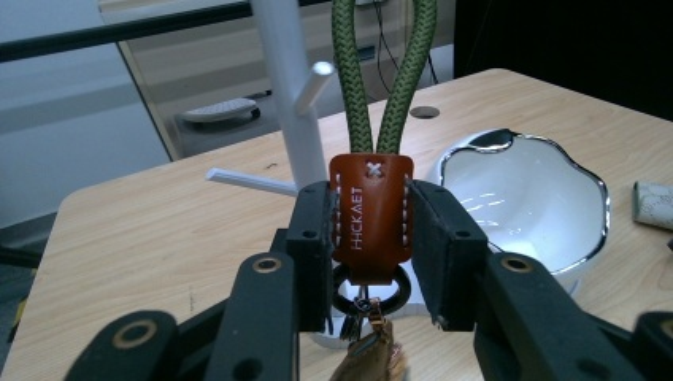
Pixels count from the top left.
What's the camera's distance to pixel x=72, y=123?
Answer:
about 121.2 cm
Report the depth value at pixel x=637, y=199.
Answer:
about 34.6 cm
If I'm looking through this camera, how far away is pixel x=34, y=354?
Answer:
about 28.6 cm
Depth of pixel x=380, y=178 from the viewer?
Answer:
about 11.0 cm
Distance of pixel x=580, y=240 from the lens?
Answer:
about 24.7 cm
